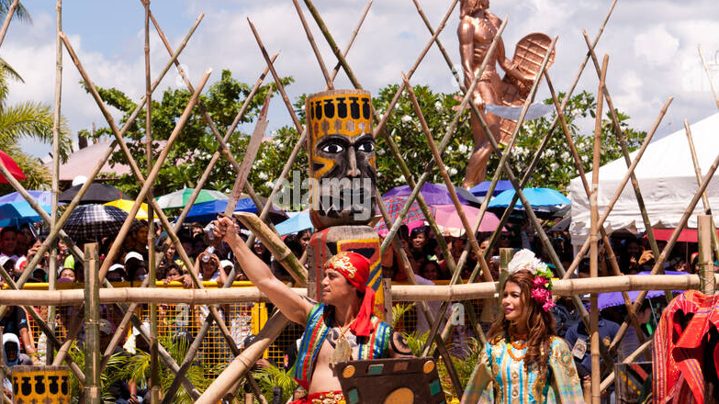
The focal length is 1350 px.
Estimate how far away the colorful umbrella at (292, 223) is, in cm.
1294.5
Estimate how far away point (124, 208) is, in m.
13.297
